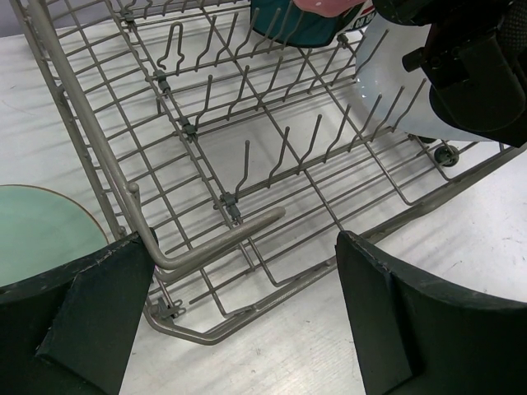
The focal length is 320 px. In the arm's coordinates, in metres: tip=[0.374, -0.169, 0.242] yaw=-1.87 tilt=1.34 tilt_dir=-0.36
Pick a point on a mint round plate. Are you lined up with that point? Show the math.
Mint round plate: at (46, 230)
Spot straight below the gripper: (199, 304)
Error right in the picture ≈ -0.166 m
Error up in the picture ≈ 0.066 m
Picture right, in the arm's axes = (cos(yaw), sin(yaw)) = (cos(-1.87), sin(-1.87)) = (-0.295, -0.956)
Picture up, in the arm's axes = (-sin(yaw), cos(yaw)) = (0.956, -0.295)
Move = error right * picture right + error up * picture up = -0.166 * (-0.295, -0.956) + 0.066 * (0.956, -0.295) = (0.112, 0.139) m
Goal = tip + move = (0.374, -0.169) + (0.112, 0.139) = (0.486, -0.030) m
Distance to move = sqrt(0.112^2 + 0.139^2) = 0.179 m
Lined up (within 0.02 m)? 0.179 >= 0.02, so no
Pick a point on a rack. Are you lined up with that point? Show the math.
Rack: at (209, 127)
Spot straight below the gripper: (199, 304)
Error right in the picture ≈ -0.008 m (measured in the arm's xy plane; from this camera angle, the point appears right of the landing spot)
Error up in the picture ≈ 0.222 m
Picture right, in the arm's axes = (cos(yaw), sin(yaw)) = (cos(-1.87), sin(-1.87)) = (-0.295, -0.956)
Picture up, in the arm's axes = (-sin(yaw), cos(yaw)) = (0.956, -0.295)
Move = error right * picture right + error up * picture up = -0.008 * (-0.295, -0.956) + 0.222 * (0.956, -0.295) = (0.215, -0.058) m
Goal = tip + move = (0.374, -0.169) + (0.215, -0.058) = (0.589, -0.227) m
Distance to move = sqrt(0.215^2 + (-0.058)^2) = 0.223 m
Lined up (within 0.02 m)? 0.223 >= 0.02, so no
